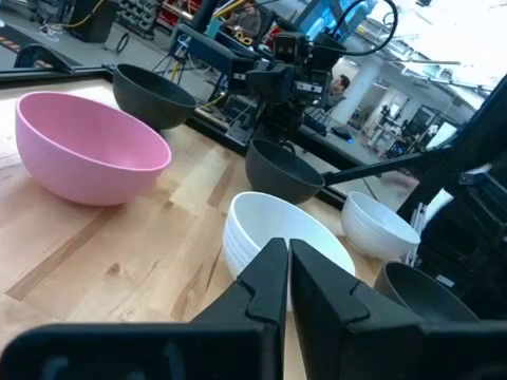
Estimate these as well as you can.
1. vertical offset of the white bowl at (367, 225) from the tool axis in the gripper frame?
Down by 14.9 centimeters
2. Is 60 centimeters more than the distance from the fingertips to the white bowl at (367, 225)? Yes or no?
Yes
